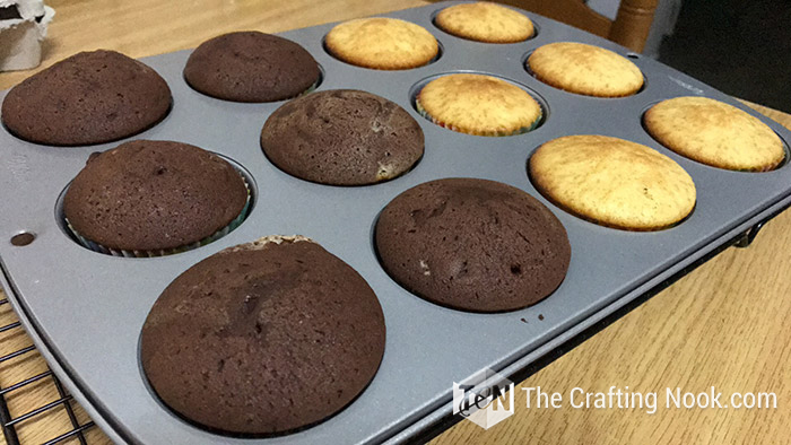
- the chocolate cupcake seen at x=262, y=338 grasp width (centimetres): 6.8
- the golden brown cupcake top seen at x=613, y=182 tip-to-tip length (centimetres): 6.7
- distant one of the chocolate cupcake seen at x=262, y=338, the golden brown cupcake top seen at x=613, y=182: golden brown cupcake top
